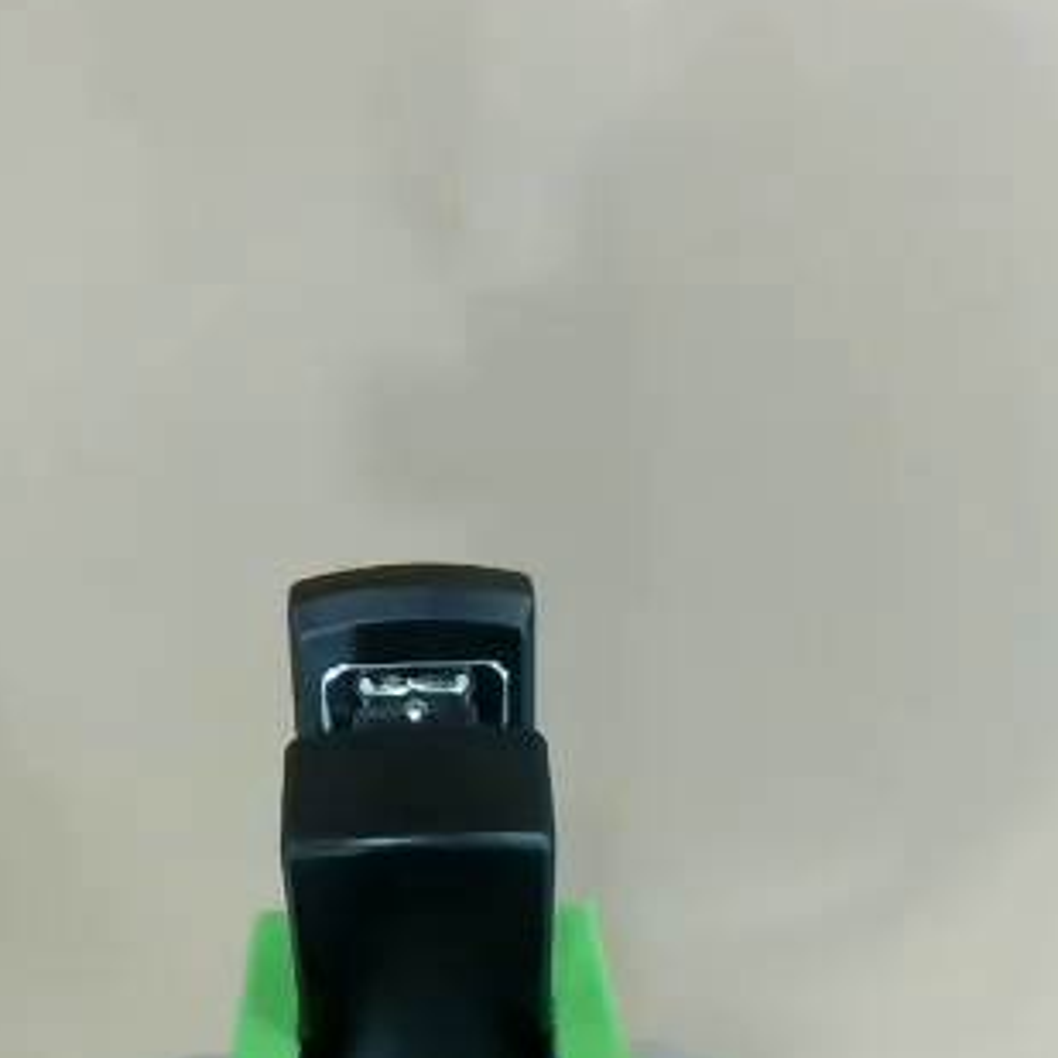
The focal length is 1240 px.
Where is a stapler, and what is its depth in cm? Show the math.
Position in the image: (412, 926)
Edge pixels: (295, 960), (552, 952)
Size in the image = √((552 − 295)² + (960 − 952)²) = 257 px
Physical size ≈ 2.4 cm
Distance = focal length × physical size / size in the image = 1240 × 2.4 / 257 = 11.6 cm
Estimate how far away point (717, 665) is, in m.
0.32
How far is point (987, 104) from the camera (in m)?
0.25
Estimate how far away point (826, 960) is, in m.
0.37
